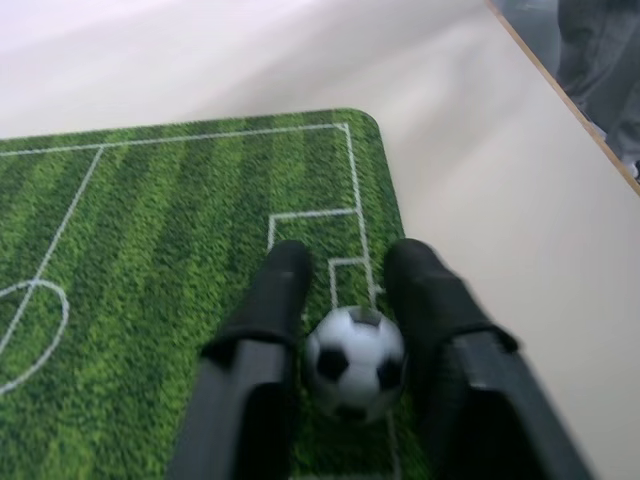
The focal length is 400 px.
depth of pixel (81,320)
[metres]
0.117m.

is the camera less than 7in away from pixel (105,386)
yes

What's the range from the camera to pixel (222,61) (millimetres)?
Its depth is about 233mm.

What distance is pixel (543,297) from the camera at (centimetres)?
Depth: 11.1cm.

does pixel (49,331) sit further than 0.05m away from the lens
yes

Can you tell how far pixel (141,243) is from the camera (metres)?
The camera is 0.135m from pixel (141,243).

